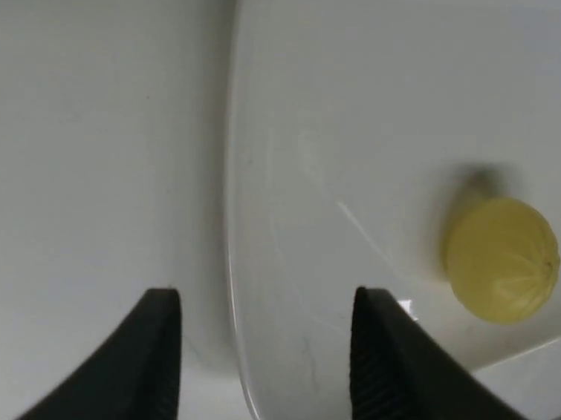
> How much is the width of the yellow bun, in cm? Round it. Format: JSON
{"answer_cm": 5}
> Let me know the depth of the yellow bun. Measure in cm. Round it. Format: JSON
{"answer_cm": 28}
